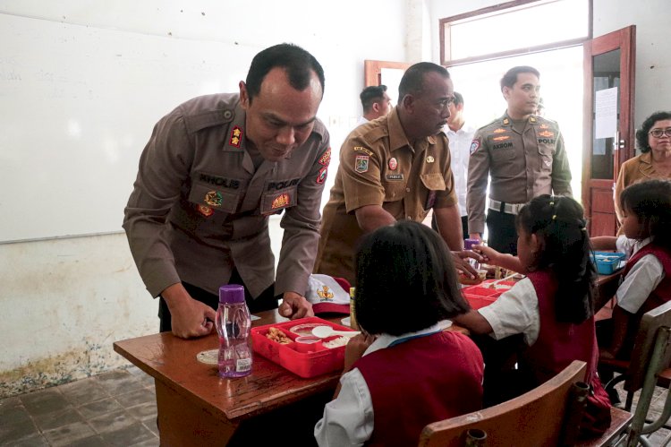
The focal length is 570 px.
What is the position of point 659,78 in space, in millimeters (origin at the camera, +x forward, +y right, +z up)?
(4680, 2652, 1185)

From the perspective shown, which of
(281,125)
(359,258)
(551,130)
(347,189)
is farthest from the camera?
(551,130)

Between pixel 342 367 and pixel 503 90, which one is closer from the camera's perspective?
pixel 342 367

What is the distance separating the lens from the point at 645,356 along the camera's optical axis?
5.49 ft

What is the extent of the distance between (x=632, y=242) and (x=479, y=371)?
6.37 ft

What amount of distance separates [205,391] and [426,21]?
547cm

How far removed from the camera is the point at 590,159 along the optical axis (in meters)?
5.00

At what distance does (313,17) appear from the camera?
16.0 feet

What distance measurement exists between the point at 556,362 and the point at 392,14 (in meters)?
4.79

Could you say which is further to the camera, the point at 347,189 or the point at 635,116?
the point at 635,116

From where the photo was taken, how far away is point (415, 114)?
7.73ft

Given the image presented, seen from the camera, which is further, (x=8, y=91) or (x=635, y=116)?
(x=635, y=116)

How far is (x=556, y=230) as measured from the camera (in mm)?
1730

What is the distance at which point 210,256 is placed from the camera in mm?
1892

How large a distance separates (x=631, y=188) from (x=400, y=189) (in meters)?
0.94

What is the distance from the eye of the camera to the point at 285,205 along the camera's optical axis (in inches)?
75.9

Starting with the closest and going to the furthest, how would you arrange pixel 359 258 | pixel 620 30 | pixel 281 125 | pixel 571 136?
pixel 359 258 < pixel 281 125 < pixel 620 30 < pixel 571 136

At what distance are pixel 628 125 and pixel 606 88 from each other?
499 millimetres

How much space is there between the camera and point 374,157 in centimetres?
238

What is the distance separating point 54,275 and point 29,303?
0.21 metres

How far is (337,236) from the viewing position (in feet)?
8.39

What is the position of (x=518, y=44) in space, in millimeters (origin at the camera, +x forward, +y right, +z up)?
(5457, 1745, 1707)

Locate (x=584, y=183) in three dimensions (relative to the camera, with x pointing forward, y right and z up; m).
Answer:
(5.06, 2.20, 0.36)
